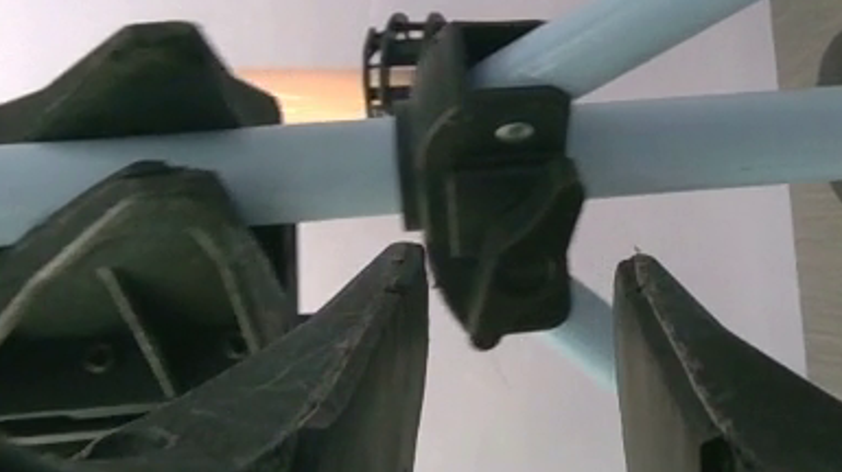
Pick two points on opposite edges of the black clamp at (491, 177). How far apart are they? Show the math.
True span ≈ 6.0 cm
Opposite edges: (448, 22), (535, 331)
Apparent span = √((535 - 448)² + (331 - 22)²) = 321 px
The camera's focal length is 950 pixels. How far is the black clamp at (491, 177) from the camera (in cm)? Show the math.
Distance from the camera = focal length · true span / apparent span = 950 · 6.0 / 321 = 17.8 cm
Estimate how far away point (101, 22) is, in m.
0.728
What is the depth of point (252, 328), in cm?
18.7
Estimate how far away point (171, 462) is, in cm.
6.8
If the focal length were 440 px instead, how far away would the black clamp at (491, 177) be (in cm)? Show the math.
Distance from the camera = focal length · true span / apparent span = 440 · 6.0 / 321 = 8.2 cm
